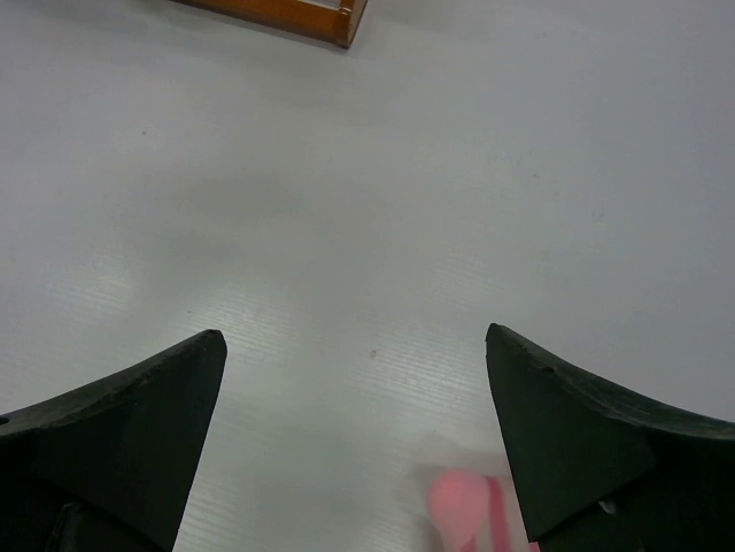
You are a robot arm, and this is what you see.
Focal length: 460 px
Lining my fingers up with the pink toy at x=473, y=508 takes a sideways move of 0.065 metres to the right.
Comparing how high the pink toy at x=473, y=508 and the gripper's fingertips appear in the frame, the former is lower.
